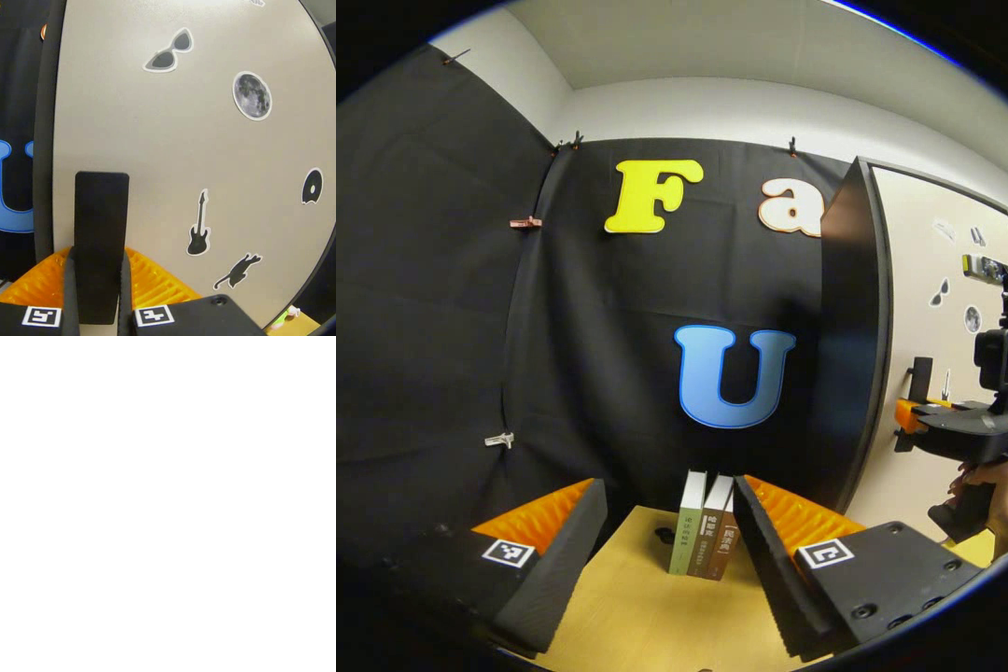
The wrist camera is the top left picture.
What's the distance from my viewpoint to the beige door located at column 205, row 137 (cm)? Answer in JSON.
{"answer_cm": 17.0}
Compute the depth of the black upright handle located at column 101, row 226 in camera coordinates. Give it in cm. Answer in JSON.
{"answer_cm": 12.3}
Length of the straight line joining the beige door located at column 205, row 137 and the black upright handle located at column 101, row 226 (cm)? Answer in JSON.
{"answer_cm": 10.5}
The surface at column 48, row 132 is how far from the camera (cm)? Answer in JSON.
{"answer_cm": 13.7}
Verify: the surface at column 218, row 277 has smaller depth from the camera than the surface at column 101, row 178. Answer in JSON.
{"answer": false}
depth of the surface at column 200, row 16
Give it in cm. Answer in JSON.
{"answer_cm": 16.6}
